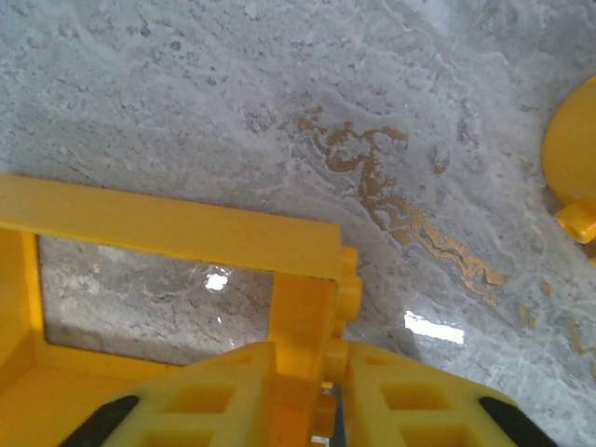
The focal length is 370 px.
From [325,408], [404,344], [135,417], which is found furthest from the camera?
[404,344]

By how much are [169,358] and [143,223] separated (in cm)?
5.5

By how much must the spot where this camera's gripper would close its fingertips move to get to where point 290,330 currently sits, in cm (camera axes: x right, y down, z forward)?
(-0.5, -0.5, 1.1)

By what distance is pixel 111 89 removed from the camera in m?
0.10

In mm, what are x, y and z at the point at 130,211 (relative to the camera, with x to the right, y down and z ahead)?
(-41, -3, 86)

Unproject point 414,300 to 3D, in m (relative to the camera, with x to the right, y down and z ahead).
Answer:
(0.032, 0.022, 0.103)

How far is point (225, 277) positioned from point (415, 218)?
5.6 cm

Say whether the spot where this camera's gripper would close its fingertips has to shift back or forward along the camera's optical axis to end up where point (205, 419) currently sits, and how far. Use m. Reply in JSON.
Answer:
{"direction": "back", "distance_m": 0.035}

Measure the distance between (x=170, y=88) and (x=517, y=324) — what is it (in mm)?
115

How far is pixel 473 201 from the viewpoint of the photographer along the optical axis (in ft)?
0.31

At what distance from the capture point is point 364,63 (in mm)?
89

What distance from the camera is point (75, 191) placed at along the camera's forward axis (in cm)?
9.5

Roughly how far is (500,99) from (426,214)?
0.03m

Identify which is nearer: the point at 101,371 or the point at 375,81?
the point at 375,81

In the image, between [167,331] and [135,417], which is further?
[167,331]

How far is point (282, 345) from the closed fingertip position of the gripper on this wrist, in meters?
0.01

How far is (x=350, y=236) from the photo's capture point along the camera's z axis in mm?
100

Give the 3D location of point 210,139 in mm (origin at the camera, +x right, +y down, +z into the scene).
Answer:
(-24, -22, 96)

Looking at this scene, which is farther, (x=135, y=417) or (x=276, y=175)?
(x=276, y=175)

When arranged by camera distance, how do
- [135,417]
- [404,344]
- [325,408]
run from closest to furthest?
1. [135,417]
2. [325,408]
3. [404,344]

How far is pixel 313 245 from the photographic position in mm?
81

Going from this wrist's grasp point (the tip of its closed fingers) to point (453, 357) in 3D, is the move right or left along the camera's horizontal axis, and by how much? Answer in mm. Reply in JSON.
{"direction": "right", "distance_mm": 43}

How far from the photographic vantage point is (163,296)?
0.358 feet

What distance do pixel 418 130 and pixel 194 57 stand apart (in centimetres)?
5.9

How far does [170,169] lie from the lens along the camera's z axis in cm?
9.9

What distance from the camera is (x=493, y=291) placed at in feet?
0.33

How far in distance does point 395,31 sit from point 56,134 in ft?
0.30
